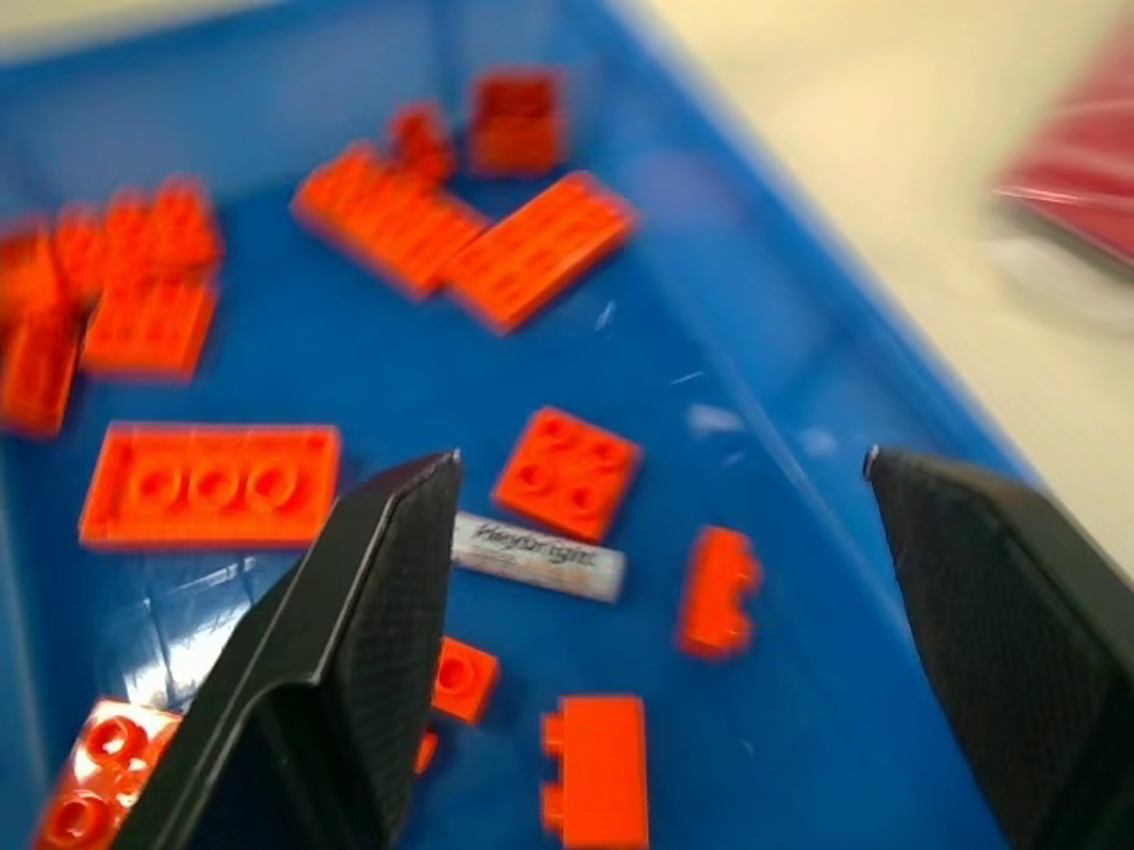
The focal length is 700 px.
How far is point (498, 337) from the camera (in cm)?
22.1
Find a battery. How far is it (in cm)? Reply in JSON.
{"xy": [535, 555], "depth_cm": 18.3}
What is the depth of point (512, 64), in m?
0.262
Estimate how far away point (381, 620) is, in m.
0.067
